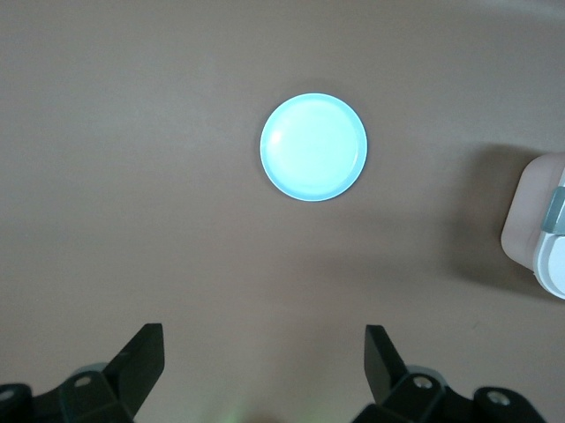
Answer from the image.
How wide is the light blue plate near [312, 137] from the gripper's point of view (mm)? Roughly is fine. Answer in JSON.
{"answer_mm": 185}
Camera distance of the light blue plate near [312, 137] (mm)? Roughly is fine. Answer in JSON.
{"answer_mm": 604}
